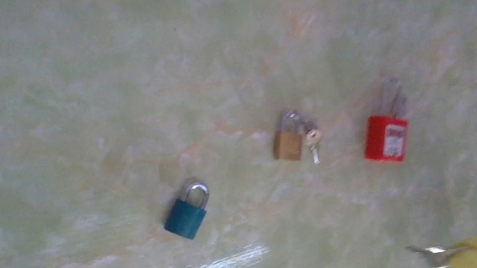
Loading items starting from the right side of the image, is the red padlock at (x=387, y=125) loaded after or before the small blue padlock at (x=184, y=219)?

Before.

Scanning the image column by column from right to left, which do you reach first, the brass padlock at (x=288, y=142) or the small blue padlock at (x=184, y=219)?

The brass padlock.

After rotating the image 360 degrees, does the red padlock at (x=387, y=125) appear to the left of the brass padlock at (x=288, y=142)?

No.

